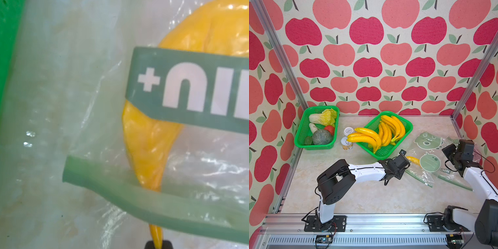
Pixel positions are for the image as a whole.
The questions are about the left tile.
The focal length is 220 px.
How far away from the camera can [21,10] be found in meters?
0.165

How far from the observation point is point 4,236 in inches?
5.69

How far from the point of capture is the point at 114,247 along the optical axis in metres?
0.134

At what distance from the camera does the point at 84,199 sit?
0.141m

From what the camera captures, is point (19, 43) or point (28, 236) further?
point (19, 43)

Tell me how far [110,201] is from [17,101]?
88 mm

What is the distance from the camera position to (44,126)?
6.06 inches

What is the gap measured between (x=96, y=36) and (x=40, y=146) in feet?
0.259

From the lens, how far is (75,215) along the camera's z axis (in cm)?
14.0

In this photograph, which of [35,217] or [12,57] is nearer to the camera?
[35,217]

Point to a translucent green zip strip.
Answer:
(187, 210)

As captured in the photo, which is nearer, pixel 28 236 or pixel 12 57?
pixel 28 236

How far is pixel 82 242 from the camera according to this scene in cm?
13.7

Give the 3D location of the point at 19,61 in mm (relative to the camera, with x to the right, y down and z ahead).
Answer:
(-70, -40, 165)

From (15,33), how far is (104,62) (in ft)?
0.204

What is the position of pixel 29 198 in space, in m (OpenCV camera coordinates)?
(-0.057, 0.043, 0.146)

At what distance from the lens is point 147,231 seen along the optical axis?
133mm

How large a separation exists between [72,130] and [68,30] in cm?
6.8
